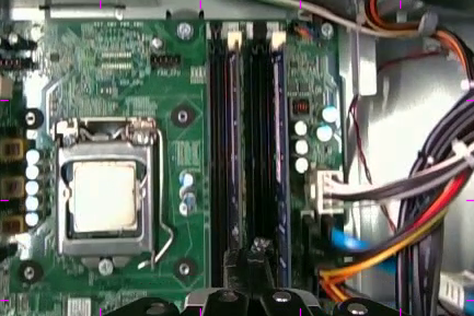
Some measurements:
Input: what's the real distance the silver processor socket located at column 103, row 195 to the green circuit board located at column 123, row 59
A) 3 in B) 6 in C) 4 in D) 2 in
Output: A
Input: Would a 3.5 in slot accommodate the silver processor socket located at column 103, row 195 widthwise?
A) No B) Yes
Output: B
